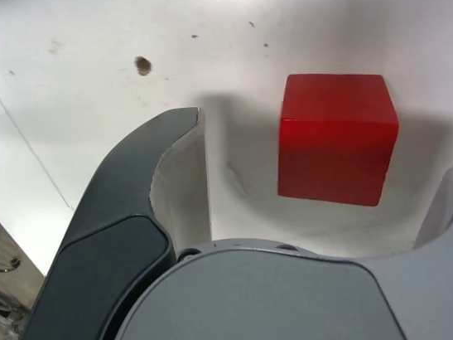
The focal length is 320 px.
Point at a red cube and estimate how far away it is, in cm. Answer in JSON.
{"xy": [339, 128], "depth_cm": 11.5}
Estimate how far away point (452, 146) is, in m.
0.15
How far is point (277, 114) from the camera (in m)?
0.16
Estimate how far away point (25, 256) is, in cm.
209.4
